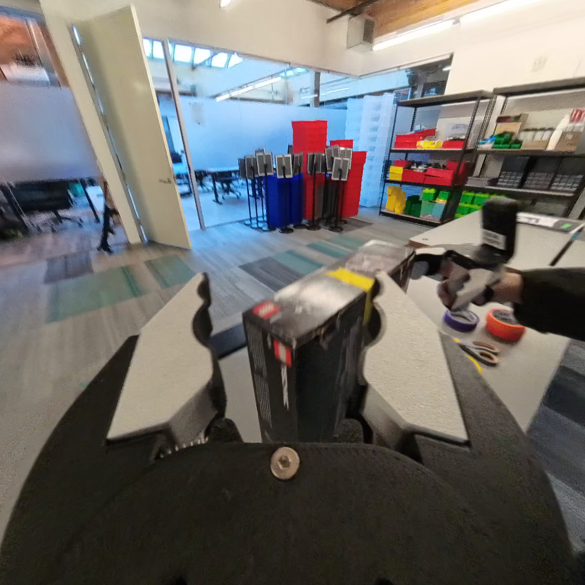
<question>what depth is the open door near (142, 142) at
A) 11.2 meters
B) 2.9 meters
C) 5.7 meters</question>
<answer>B) 2.9 meters</answer>
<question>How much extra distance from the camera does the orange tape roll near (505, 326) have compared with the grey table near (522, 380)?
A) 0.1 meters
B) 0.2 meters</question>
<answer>A) 0.1 meters</answer>
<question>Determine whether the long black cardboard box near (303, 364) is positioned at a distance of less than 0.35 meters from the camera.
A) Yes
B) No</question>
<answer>A) Yes</answer>
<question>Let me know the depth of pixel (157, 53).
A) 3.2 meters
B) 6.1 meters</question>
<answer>A) 3.2 meters</answer>
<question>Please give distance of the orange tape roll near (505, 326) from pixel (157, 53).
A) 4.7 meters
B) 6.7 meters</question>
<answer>A) 4.7 meters</answer>
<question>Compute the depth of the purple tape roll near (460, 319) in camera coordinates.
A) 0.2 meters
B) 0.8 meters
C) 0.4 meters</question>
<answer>B) 0.8 meters</answer>
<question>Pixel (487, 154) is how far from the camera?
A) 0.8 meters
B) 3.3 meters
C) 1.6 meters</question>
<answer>B) 3.3 meters</answer>
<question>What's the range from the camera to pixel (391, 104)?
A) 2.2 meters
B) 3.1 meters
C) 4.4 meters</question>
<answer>C) 4.4 meters</answer>
